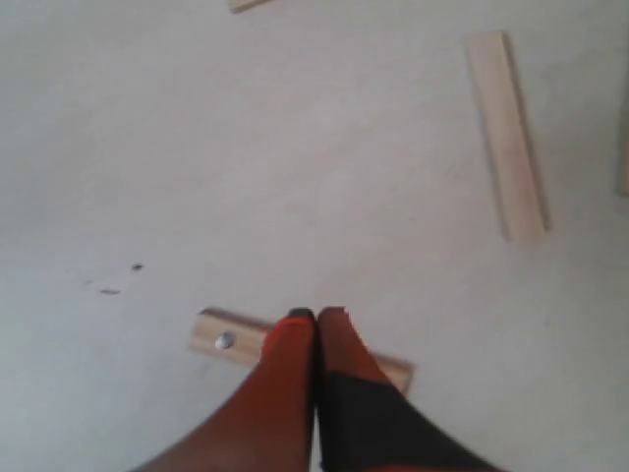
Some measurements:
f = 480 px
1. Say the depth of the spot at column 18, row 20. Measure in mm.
265 mm.
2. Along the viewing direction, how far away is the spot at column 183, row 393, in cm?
25.3 cm.
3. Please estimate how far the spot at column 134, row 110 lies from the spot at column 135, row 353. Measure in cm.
12.9 cm.
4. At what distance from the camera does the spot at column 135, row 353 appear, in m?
0.253 m.
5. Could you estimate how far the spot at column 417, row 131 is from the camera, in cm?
26.6 cm.
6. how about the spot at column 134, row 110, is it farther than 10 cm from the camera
Yep.
